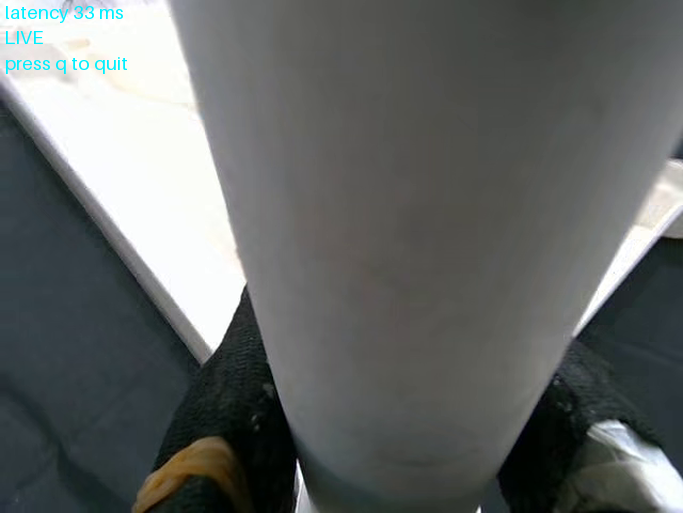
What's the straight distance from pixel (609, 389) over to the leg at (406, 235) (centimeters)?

Approximately 4.3 cm

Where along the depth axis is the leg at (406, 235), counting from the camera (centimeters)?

Approximately 4.3 cm

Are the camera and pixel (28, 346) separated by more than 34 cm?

No

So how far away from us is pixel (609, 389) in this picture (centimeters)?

Approximately 6.2 cm

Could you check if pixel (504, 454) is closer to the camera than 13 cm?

Yes

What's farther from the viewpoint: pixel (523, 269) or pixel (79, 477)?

Pixel (79, 477)

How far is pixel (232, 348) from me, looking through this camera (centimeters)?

Approximately 6.6 cm

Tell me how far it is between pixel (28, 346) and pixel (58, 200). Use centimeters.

Approximately 11.6 cm

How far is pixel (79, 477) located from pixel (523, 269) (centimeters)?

Approximately 21.1 cm

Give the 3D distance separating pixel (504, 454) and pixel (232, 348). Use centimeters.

Approximately 4.3 cm

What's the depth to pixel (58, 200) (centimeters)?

Approximately 29.4 cm

